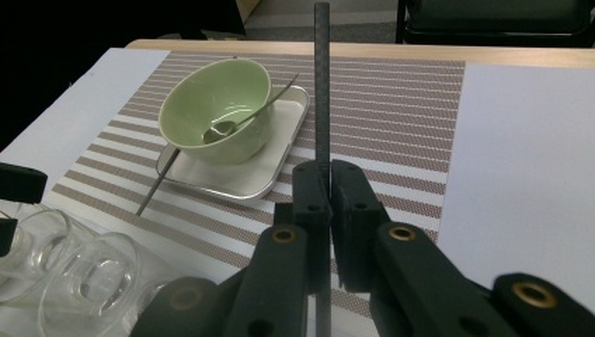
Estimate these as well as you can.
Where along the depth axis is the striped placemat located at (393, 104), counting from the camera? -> approx. 32.6 centimeters
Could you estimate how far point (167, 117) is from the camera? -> approx. 31.6 centimeters
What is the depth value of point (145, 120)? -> approx. 42.8 centimeters
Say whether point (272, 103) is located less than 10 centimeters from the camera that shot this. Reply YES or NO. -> NO
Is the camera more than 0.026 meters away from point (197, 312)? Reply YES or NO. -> YES
